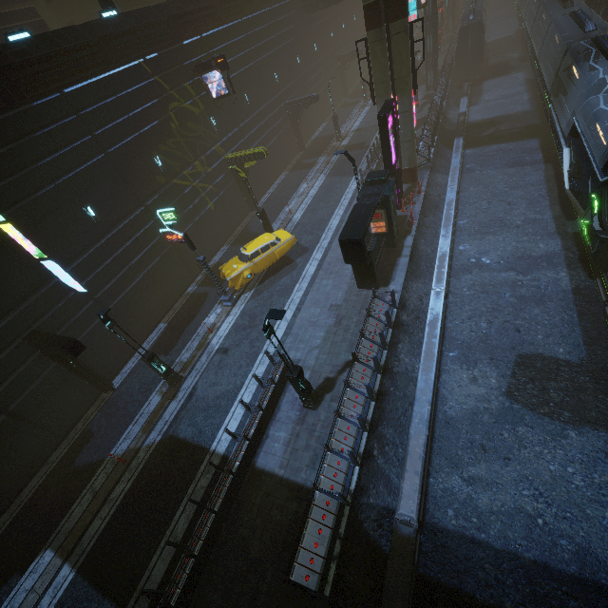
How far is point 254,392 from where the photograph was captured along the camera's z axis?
13.8 meters

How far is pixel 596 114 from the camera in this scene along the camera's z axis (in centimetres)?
1427

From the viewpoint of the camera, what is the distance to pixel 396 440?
11414mm

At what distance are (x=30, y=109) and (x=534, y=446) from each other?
78.9ft

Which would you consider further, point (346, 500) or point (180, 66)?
point (180, 66)

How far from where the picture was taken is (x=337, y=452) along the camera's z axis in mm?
10242

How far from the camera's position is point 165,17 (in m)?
19.8

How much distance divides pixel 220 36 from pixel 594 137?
2494 cm

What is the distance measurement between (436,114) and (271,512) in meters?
33.6

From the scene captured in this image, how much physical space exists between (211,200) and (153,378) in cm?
1372

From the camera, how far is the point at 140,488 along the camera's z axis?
484 inches

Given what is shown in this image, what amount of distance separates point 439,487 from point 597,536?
13.0ft

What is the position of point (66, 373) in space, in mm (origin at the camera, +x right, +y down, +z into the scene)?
(-12043, 3548, 15445)

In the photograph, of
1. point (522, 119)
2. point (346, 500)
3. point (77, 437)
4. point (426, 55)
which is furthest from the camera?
point (426, 55)

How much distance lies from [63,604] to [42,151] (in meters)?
17.9

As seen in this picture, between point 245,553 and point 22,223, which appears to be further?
point 22,223

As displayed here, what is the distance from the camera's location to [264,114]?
28266 millimetres

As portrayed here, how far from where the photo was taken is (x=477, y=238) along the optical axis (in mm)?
17656

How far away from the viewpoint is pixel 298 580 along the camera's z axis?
8.30m

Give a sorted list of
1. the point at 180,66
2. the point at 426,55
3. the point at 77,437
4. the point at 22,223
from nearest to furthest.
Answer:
the point at 22,223 → the point at 77,437 → the point at 180,66 → the point at 426,55

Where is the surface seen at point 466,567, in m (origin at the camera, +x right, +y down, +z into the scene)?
(4.66, 7.54, 8.70)

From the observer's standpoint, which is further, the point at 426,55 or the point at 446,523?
the point at 426,55

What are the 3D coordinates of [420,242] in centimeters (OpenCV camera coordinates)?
(693, -365, 1811)
